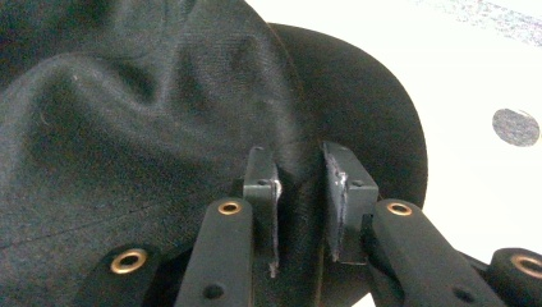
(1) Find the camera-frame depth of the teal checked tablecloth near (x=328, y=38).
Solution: I can't answer that: there isn't a teal checked tablecloth in the photo.
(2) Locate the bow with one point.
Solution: I can't tell, because I don't see any bow.
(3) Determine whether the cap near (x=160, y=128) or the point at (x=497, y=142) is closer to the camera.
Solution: The cap near (x=160, y=128)
